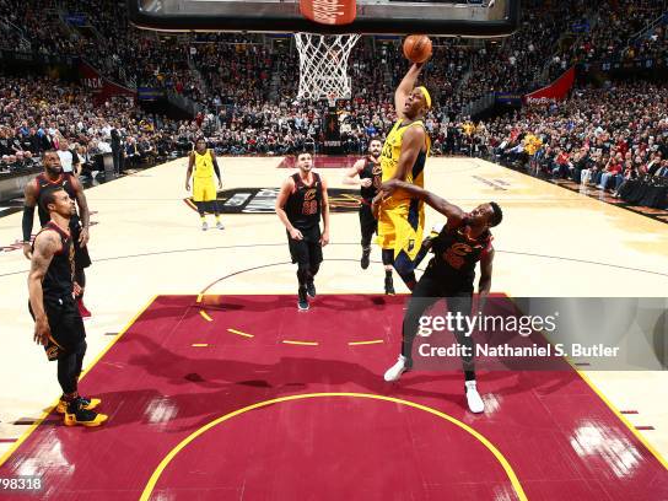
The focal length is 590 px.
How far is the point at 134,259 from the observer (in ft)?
30.1

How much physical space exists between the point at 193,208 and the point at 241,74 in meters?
24.5

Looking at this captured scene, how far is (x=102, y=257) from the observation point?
30.5 feet

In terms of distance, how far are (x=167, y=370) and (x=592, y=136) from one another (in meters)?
18.8

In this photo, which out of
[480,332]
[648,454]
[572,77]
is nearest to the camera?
[648,454]

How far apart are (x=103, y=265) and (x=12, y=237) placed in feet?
10.5

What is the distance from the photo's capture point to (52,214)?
4094 millimetres

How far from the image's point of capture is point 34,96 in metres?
25.3

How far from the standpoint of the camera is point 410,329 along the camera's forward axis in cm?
478

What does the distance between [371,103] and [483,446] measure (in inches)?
1151

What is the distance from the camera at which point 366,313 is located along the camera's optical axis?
265 inches

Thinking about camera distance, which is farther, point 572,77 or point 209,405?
point 572,77

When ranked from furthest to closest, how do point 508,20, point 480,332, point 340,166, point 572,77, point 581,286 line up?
point 572,77 > point 340,166 > point 508,20 > point 581,286 > point 480,332

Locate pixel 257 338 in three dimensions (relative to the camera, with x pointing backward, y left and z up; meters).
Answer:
(-6.00, 0.79, -0.90)

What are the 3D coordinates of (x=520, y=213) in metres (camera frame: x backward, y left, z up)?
(-13.33, -4.25, 0.85)

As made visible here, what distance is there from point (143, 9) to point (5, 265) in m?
5.16

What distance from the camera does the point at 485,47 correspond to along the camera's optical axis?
1465 inches

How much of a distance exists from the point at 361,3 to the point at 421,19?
1.26 m

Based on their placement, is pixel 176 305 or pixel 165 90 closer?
pixel 176 305

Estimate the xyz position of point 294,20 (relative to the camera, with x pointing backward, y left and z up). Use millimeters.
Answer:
(-11324, 772, 4454)

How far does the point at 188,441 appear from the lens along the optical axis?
4098 millimetres

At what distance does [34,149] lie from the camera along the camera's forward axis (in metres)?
18.0
